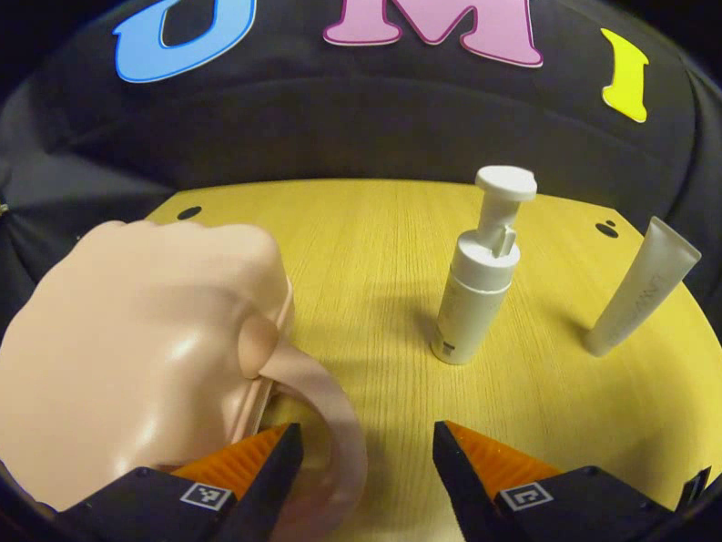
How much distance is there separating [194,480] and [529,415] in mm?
258

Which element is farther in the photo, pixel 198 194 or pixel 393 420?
pixel 198 194

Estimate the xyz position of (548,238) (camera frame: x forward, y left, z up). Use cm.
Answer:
(41.3, -30.6, 6.9)

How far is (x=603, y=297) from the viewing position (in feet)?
1.00

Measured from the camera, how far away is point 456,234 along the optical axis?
1.412ft

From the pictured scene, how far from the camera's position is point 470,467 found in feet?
0.27

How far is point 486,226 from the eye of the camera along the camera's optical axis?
169mm

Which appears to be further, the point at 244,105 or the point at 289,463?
the point at 244,105

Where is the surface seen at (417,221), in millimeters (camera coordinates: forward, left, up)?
(461, -89, 90)

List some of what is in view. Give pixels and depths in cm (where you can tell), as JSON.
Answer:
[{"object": "small pale pink suitcase", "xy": [141, 372]}, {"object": "black cloth wall", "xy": [369, 136], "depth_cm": 48.5}, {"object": "white pump bottle", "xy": [480, 285], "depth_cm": 18.4}, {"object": "yellow wooden table", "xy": [378, 235], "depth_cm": 43.7}, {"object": "pale tube", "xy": [642, 288]}]

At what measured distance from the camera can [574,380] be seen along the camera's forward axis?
22.0 centimetres

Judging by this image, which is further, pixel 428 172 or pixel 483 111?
pixel 428 172

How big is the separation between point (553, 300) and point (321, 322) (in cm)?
28.1

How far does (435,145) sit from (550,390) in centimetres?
47.9

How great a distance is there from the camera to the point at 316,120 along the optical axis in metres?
0.46

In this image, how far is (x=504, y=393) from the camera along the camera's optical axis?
222mm

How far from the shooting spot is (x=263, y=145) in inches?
20.06

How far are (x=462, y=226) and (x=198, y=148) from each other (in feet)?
1.81
